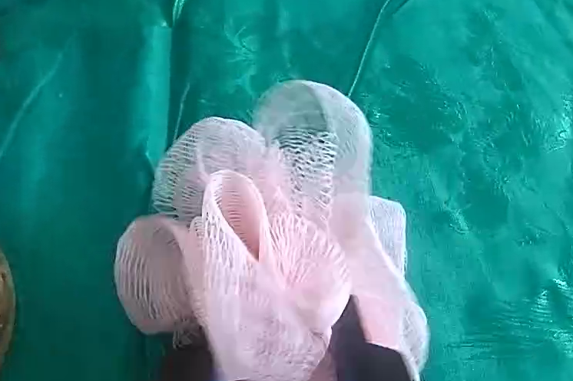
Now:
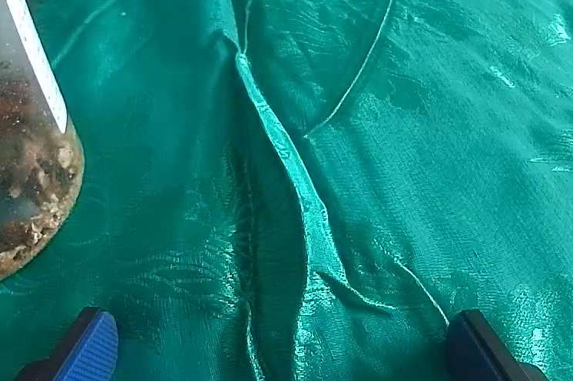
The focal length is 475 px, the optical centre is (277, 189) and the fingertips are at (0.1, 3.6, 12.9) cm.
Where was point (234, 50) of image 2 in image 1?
[152, 180]
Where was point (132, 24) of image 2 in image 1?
[67, 113]
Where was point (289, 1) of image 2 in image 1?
[229, 92]
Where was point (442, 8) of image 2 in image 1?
[416, 96]
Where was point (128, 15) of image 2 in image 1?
[65, 98]
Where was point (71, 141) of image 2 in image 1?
out of view
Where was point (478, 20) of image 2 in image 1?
[458, 115]
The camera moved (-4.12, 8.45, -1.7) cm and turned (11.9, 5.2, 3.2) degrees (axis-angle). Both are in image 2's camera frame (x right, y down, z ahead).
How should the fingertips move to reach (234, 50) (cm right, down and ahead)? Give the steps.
Match in image 1: (152, 180)
Lens distortion: small
Corrected for the turn = (152, 180) rotated by (-11.9, -5.2, -3.2) degrees = (104, 290)
Shift in y = 290 − 50 = 240 px
Pixels from centre = 290 − 189 = 101 px
Depth = (focal length × move down − pixels from centre × move ahead) / shift = (475 × 8.45 − 101 × (-1.7)) / 240 = (4013.75 − (-171.7)) / 240 = 4185.45 / 240 = 17.4 cm
Right of the camera ≈ -1.6 cm
Down from the camera ≈ -5.3 cm
Offset = (right, down, depth) − fingertips = (-1.6, -5.3, 17.4) − (0.1, 3.6, 12.9) = (-1.7, -8.9, 4.5) cm
Between the fingers? no
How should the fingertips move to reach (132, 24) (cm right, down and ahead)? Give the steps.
Match in image 1: (67, 113)
Lens distortion: significant, but it mostly cancels in the depth
Corrected for the turn = (67, 113) rotated by (-11.9, -5.2, -3.2) degrees = (14, 225)
Shift in y = 225 − 24 = 201 px
Pixels from centre = 225 − 189 = 36 px
Depth = (focal length × move down − pixels from centre × move ahead) / shift = (475 × 8.45 − 36 × (-1.7)) / 201 = (4013.75 − (-61.2)) / 201 = 4074.95 / 201 = 20.3 cm
Right of the camera ≈ -6.7 cm
Down from the camera ≈ -7.6 cm
Offset = (right, down, depth) − fingertips = (-6.7, -7.6, 20.3) − (0.1, 3.6, 12.9) = (-6.8, -11.2, 7.4) cm
Between the fingers? no
